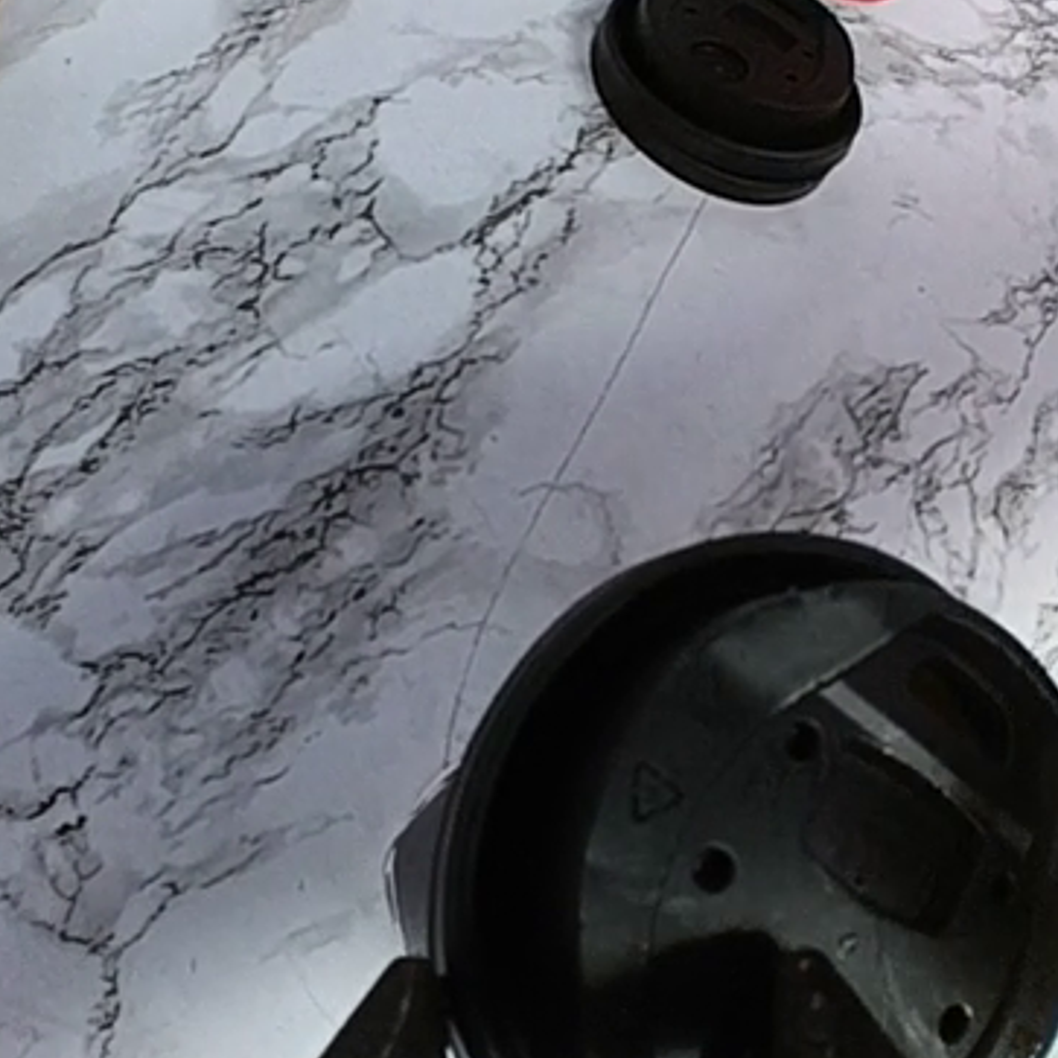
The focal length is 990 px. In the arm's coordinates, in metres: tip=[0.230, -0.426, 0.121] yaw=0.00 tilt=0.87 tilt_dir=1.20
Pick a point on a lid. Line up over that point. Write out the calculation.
Lid: pixel (727, 80)
Where the gripper would land: (606, 997)
Gap right in the image ≈ 0.076 m
Gap up in the image ≈ 0.223 m
Image right, in the arm's axes = (cos(yaw), sin(yaw)) = (cos(0.00), sin(0.00)) = (1.000, 0.000)
Image up, in the arm's axes = (-sin(yaw), cos(yaw)) = (0.000, 1.000)
Move = gap right × image right + gap up × image up = 0.076 × (1.000, 0.000) + 0.223 × (0.000, 1.000) = (0.076, 0.223) m
Goal = tip + move = (0.230, -0.426) + (0.076, 0.223) = (0.306, -0.203) m
Length of the move = √(0.076² + 0.223²) = 0.236 m
Lined up before moving (within 0.02 m)? 0.236 ≥ 0.02, so no
